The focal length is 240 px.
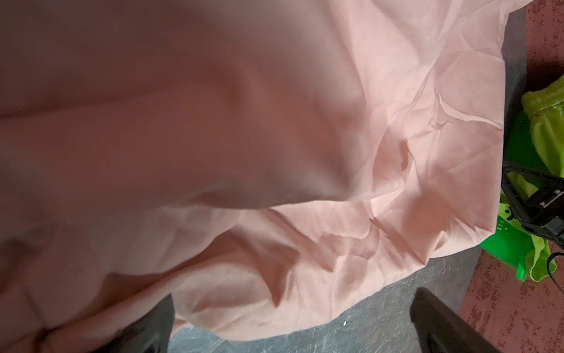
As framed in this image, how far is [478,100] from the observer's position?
0.216 meters

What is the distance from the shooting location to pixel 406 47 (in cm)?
13.8

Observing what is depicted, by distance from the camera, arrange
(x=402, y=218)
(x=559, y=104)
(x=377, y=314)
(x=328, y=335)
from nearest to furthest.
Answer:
(x=402, y=218) → (x=328, y=335) → (x=377, y=314) → (x=559, y=104)

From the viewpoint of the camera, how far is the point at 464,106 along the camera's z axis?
0.215 metres

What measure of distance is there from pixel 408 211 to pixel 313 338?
0.137m

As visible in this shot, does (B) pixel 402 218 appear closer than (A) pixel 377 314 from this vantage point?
Yes

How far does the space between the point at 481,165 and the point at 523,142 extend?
1.262 ft

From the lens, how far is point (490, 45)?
0.680ft

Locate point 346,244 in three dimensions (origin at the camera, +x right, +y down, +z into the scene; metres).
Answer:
(0.045, 0.044, 0.168)

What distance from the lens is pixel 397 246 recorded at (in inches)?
7.75

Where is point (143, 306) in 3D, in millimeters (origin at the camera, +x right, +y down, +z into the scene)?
(-43, 38, 80)

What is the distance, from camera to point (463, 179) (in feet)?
0.760

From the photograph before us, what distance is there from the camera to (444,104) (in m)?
0.208

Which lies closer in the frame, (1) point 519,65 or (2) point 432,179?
(2) point 432,179

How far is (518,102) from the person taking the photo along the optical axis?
51.3 centimetres

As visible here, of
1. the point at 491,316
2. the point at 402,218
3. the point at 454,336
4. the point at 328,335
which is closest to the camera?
the point at 454,336

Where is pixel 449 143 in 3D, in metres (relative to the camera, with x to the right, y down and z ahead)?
(0.160, -0.030, 0.222)

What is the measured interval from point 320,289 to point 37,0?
0.539ft

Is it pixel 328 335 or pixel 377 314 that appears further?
pixel 377 314

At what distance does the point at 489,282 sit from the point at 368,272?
0.779 meters

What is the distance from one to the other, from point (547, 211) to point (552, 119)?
0.857ft

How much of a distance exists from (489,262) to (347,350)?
695mm

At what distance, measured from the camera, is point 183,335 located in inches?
5.38
